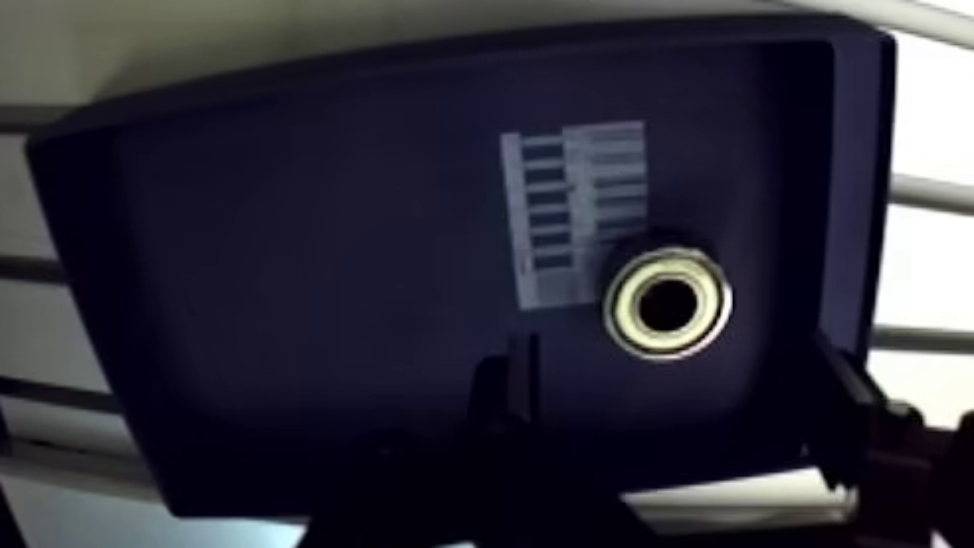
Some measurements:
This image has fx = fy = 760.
Checking: how far is the dark rectangular tray at 293,258 from my camera right now?
0.201 meters
Where in the image can you see the white printed label?
573,208
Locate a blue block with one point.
There isn't a blue block in this view.
Find a bearing. Give the pixel, then the depth in m.
666,303, 0.202 meters
